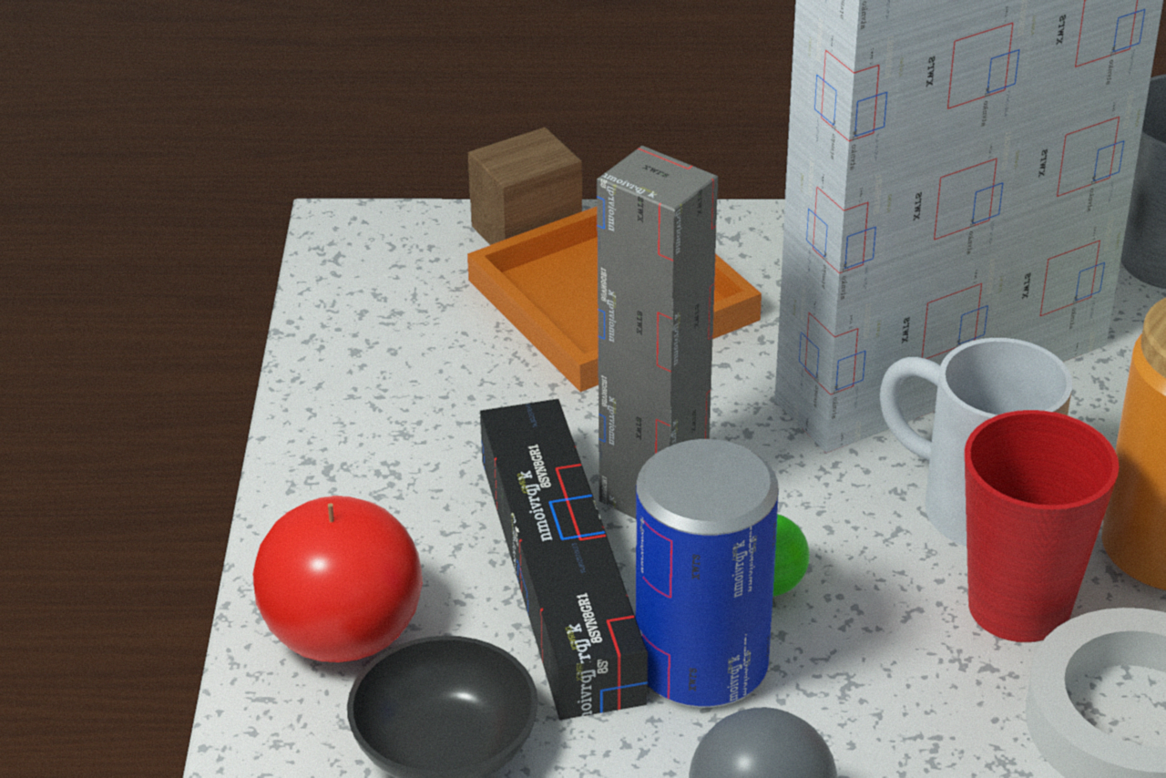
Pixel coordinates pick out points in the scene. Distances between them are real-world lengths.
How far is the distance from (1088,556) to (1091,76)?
0.841ft

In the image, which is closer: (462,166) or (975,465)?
(975,465)

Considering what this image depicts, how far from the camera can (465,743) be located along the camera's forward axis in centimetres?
113.5

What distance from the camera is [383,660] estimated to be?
1.145 meters

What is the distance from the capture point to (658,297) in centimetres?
116.0

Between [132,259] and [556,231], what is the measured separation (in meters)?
1.265

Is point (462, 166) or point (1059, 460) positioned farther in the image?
point (462, 166)

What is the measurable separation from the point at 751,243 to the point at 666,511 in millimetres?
404

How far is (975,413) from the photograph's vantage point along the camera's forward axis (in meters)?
1.191

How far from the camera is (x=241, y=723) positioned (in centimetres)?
115.2

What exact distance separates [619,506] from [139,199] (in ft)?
5.085

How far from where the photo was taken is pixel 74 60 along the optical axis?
2935 mm

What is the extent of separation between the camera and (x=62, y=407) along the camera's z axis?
2.410 metres

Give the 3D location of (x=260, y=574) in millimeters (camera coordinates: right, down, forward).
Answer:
(-156, 90, 1153)

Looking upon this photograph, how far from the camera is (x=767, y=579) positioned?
1121 mm

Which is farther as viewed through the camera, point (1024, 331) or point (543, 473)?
point (1024, 331)

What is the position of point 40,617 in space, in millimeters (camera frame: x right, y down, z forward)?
(-496, 209, 2175)

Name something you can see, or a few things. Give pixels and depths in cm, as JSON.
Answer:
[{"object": "can", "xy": [705, 570], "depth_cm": 109.4}, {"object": "block", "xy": [523, 185], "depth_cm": 141.7}]
